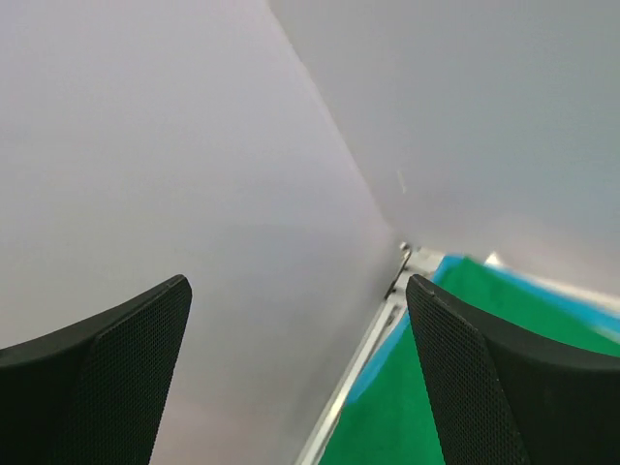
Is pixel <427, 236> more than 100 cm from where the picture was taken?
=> No.
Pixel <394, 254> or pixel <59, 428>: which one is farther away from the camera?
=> Pixel <394, 254>, it's more distant.
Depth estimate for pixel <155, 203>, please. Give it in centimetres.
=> Looks like 22.6 cm.
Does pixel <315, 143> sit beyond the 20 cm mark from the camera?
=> Yes.
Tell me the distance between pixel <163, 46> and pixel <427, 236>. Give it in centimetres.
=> 31.4 cm or so.
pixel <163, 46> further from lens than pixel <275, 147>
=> No.
